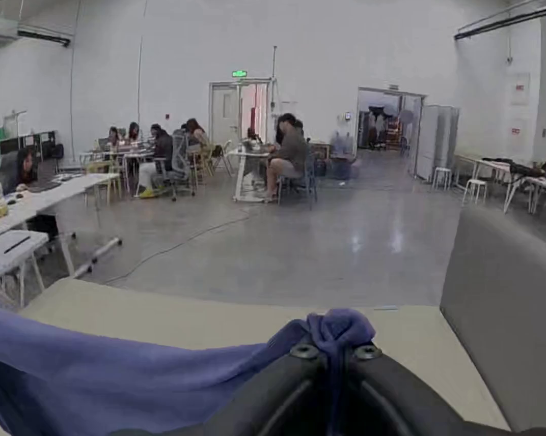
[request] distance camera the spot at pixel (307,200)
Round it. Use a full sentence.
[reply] The camera's distance to the spot at pixel (307,200) comes out to 457 centimeters.
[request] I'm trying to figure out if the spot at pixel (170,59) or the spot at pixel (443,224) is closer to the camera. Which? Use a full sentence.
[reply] Of the two, the spot at pixel (170,59) and the spot at pixel (443,224), the one nearest the camera is the spot at pixel (443,224).
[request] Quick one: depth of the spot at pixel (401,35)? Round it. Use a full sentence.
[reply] The spot at pixel (401,35) lies at roughly 550 centimeters from the camera.
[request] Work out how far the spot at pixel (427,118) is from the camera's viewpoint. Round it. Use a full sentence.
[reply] The range from the camera to the spot at pixel (427,118) is 571 centimeters.
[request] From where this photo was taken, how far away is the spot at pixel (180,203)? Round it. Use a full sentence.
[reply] The estimated depth of the spot at pixel (180,203) from the camera is 437 centimeters.
